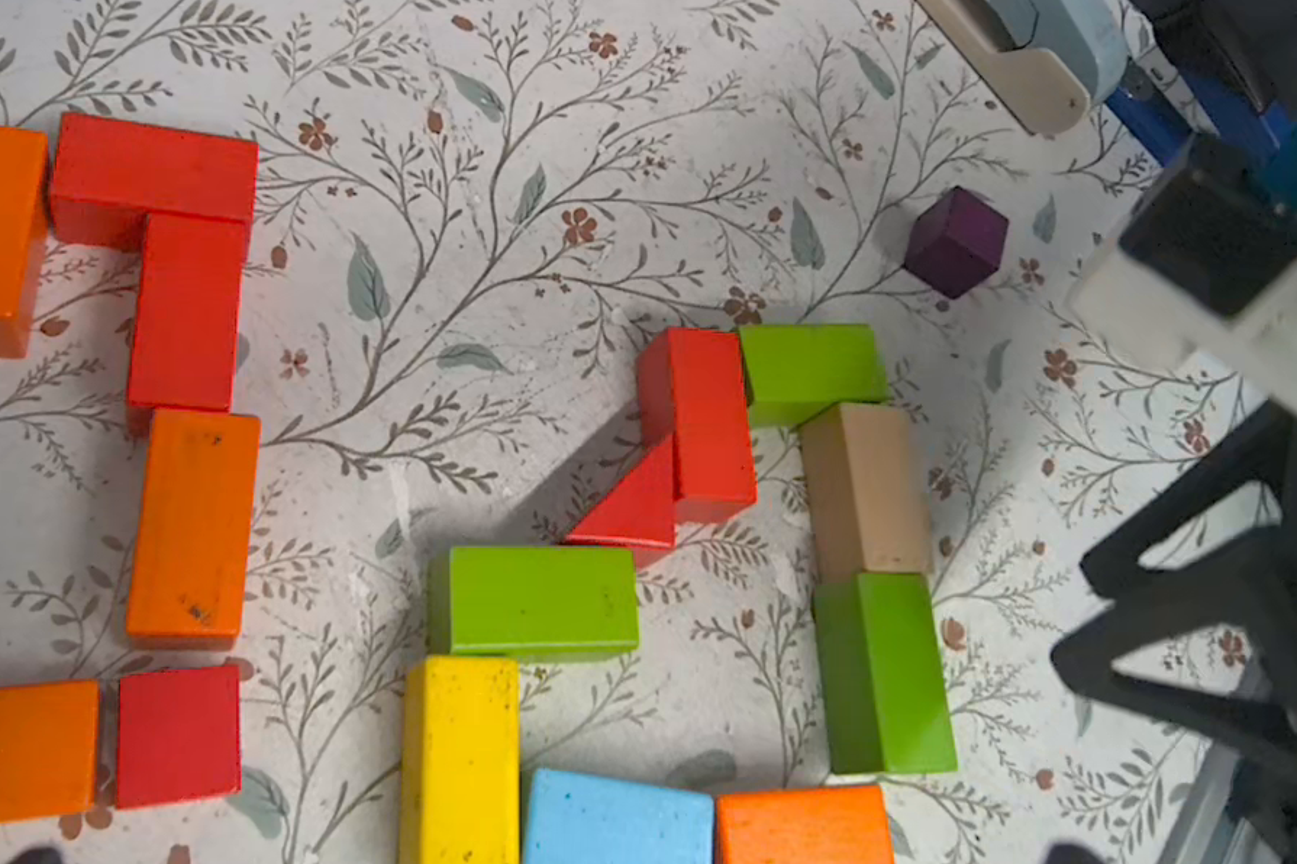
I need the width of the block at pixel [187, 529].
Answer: Approximately 29 millimetres.
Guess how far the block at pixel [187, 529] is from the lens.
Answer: Approximately 268 millimetres.
